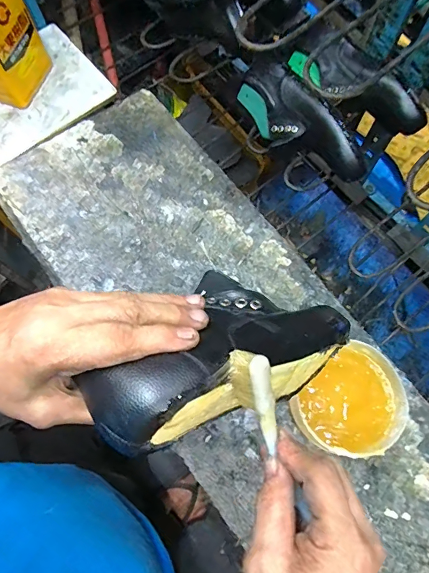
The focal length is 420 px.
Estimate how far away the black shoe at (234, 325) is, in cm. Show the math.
Edge pixels: (127, 456), (319, 305)
Actual size across the line of sight ≈ 19.6 cm
Apparent size = √((319 - 127)² + (456 - 305)²) = 244 px
Depth = focal length · actual size / apparent size = 420 · 19.6 / 244 = 33.7 cm
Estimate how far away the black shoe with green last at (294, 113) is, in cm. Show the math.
Edge pixels: (244, 75), (358, 180)
Actual size across the line of sight ≈ 25.8 cm
Apparent size = √((358 - 244)² + (180 - 75)²) = 155 px
Depth = focal length · actual size / apparent size = 420 · 25.8 / 155 = 69.9 cm
